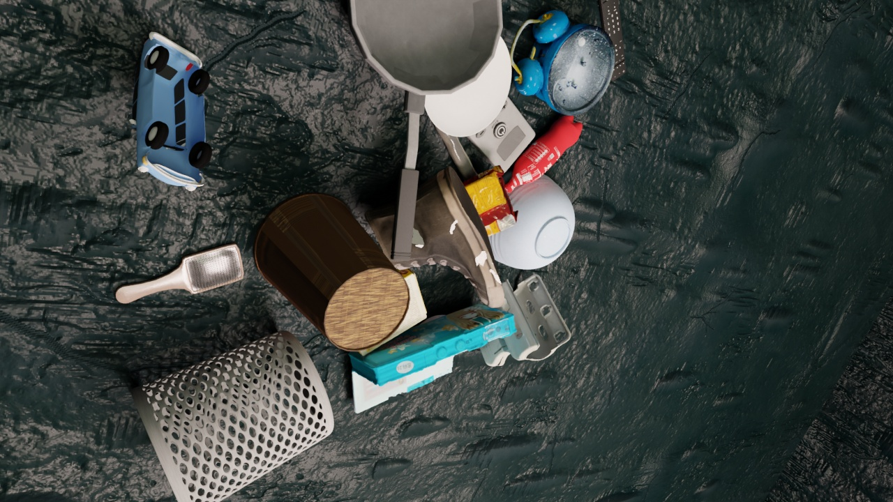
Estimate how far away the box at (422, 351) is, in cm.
92.6
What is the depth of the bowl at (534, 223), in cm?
94.7
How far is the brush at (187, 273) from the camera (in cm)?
70.8
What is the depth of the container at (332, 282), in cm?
72.4
